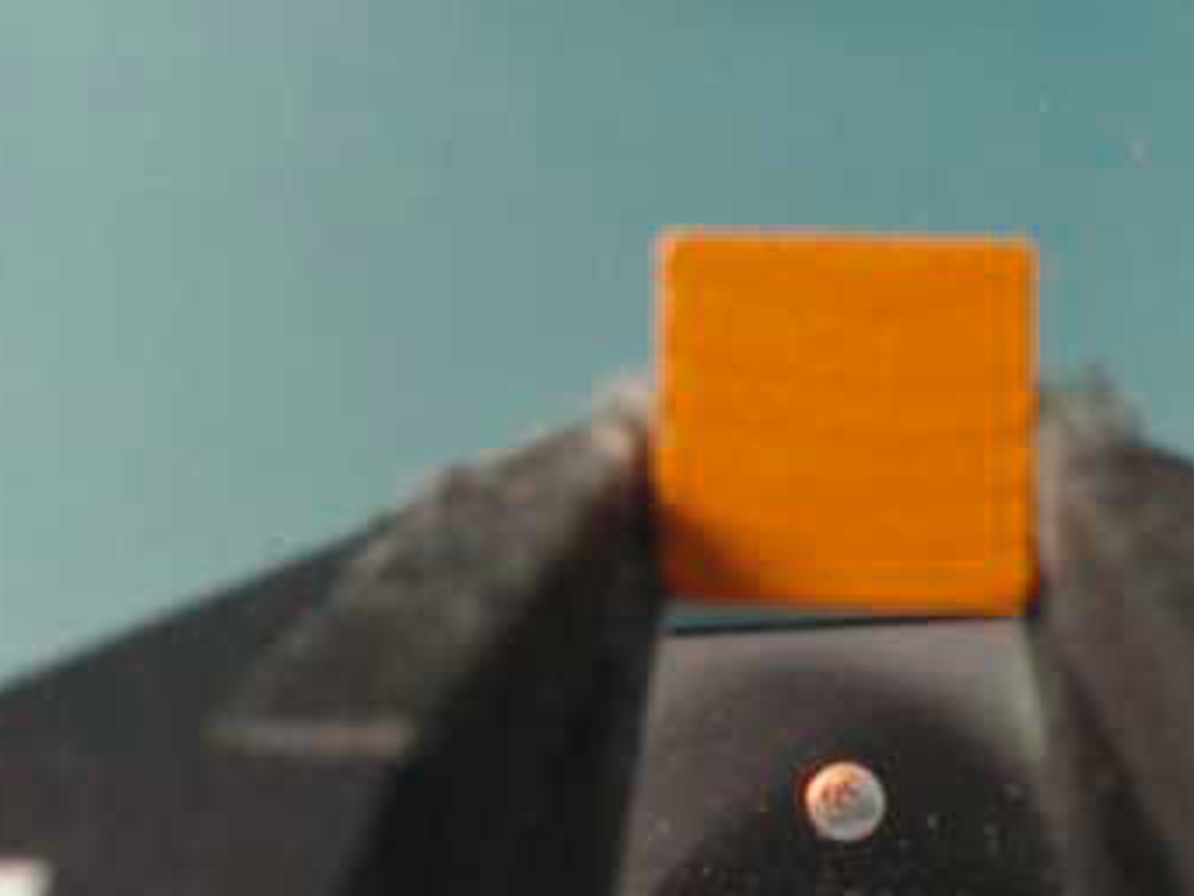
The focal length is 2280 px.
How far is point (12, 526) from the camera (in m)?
0.313
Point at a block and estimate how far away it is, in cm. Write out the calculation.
Position in the image: (845, 425)
Edge pixels: (843, 607), (851, 236)
Size in the image = √((851 − 843)² + (607 − 236)²) = 371 px
Actual size ≈ 2.4 cm
Depth = focal length × actual size / size in the image = 2280 × 2.4 / 371 = 14.7 cm
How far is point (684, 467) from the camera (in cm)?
14.9
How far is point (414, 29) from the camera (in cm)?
31.6
